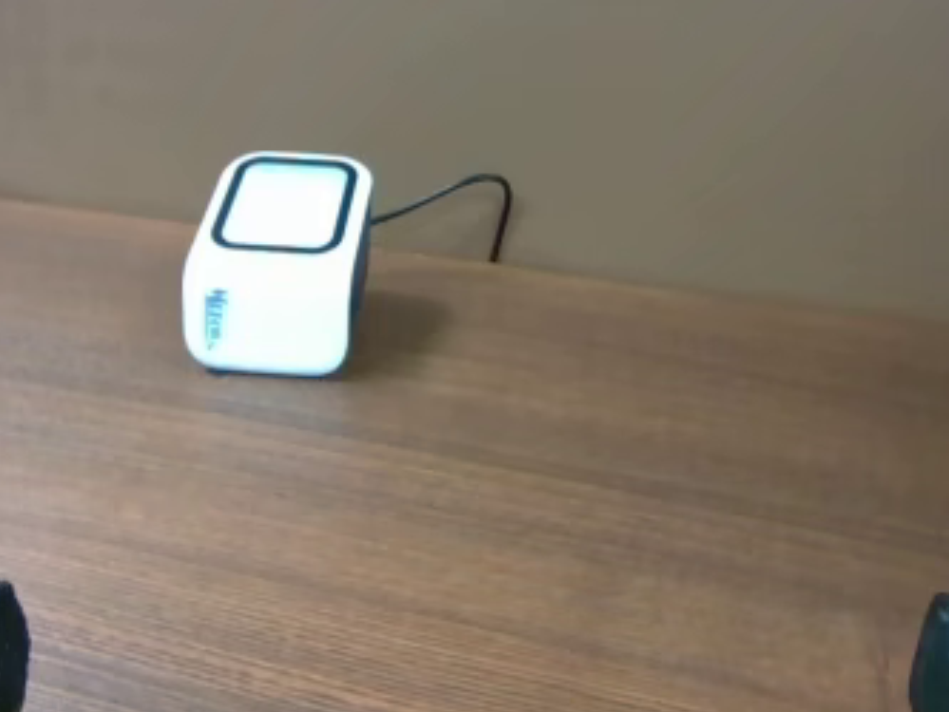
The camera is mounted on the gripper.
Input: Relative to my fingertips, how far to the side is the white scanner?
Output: 11 centimetres left
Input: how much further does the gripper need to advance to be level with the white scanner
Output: roughly 37 centimetres
